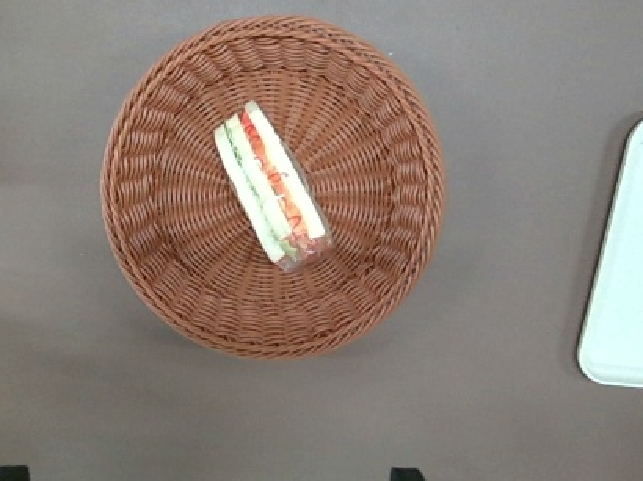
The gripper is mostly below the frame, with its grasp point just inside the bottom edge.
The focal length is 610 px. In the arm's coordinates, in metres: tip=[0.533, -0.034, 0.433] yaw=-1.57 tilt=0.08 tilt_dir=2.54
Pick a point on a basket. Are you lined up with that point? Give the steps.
Basket: pixel (344, 108)
Where the gripper would land: (264, 233)
Error right in the image ≈ 0.072 m
Error up in the image ≈ 0.114 m
Image right, in the arm's axes = (cos(yaw), sin(yaw)) = (cos(-1.57), sin(-1.57)) = (0.001, -1.000)
Image up, in the arm's axes = (-sin(yaw), cos(yaw)) = (1.000, 0.001)
Move = error right · image right + error up · image up = 0.072 · (0.001, -1.000) + 0.114 · (1.000, 0.001) = (0.114, -0.072) m
Goal = tip + move = (0.533, -0.034) + (0.114, -0.072) = (0.647, -0.106) m
Distance to move = √(0.114² + (-0.072)²) = 0.135 m
Lined up (within 0.02 m)? 0.135 ≥ 0.02, so no
